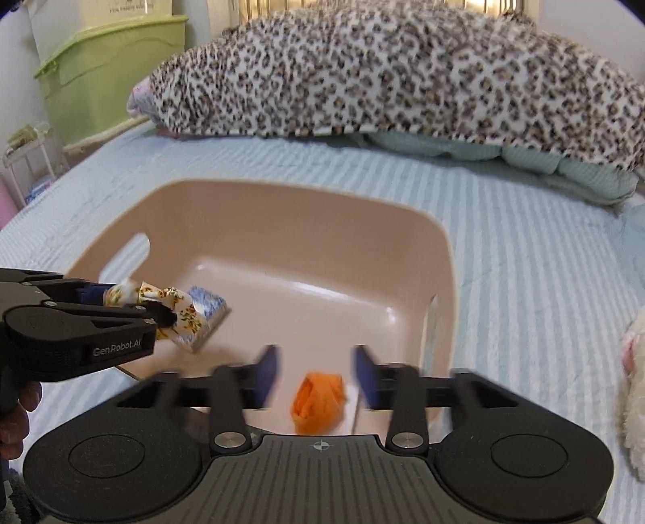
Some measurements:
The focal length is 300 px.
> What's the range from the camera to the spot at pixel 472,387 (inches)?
3.1 inches.
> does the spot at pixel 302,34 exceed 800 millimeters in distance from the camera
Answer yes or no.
No.
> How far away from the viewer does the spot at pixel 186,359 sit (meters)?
0.273 meters.
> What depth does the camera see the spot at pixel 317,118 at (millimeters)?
576 millimeters.
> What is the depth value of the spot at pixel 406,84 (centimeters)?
46.1 centimeters.
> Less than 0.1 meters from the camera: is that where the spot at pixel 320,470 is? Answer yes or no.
Yes.
